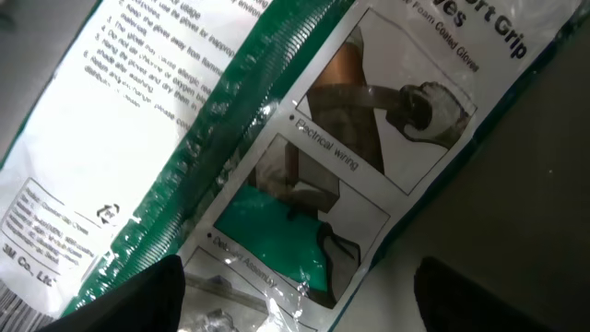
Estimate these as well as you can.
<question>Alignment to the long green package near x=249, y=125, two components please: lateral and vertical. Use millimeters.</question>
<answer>15 mm left and 40 mm up should do it.</answer>
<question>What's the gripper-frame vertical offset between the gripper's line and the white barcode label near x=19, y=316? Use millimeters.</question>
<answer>Moving 20 mm down aligns it.</answer>
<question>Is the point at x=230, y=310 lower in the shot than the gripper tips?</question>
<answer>Yes.</answer>
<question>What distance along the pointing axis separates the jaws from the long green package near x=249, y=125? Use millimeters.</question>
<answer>About 27 mm, forward only.</answer>
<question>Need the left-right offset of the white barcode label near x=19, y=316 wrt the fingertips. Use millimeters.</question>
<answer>Estimate: 95 mm left.</answer>
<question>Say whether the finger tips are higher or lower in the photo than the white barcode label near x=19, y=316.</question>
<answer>The finger tips are higher in the photo.</answer>
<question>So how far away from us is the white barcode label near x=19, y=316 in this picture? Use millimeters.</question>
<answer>103 mm or so.</answer>
